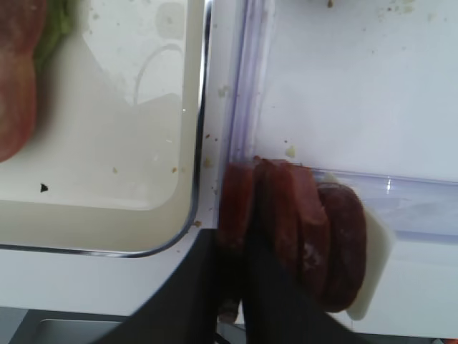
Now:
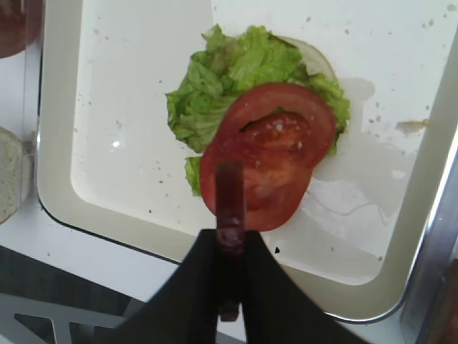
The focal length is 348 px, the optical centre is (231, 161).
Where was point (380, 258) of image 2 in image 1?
[173, 169]
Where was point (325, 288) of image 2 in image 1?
[117, 219]
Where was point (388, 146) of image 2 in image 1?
[149, 12]
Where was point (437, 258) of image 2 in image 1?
[237, 153]
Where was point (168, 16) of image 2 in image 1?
out of view
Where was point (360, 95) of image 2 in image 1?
out of view
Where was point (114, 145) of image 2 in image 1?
out of view
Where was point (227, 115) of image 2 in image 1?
out of view
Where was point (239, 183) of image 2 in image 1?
out of view
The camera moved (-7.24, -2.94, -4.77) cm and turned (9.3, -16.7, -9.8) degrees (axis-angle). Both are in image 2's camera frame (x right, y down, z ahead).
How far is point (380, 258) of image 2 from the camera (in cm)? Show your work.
Match in image 1: (173, 169)
Lens distortion: small
Corrected for the turn = (173, 169) rotated by (-9.3, 16.7, 9.8) degrees = (269, 225)
Disparity in x = 269 - 380 = -111 px
Pixels from centre = 269 - 231 = 38 px
Depth = (focal length × move right - pixels from centre × move ahead) / disparity = (348 × (-7.24) - 38 × (-4.77)) / (-111) = (-2519.52 - (-181.26)) / (-111) = -2338.26 / (-111) = 21.1 cm
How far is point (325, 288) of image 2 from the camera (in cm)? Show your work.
Match in image 1: (117, 219)
Lens distortion: small
Corrected for the turn = (117, 219) rotated by (-9.3, 16.7, 9.8) degrees = (207, 263)
Disparity in x = 207 - 325 = -118 px
Pixels from centre = 207 - 231 = -24 px
Depth = (focal length × move right - pixels from centre × move ahead) / disparity = (348 × (-7.24) - (-24) × (-4.77)) / (-118) = (-2519.52 - 114.48) / (-118) = -2634 / (-118) = 22.3 cm
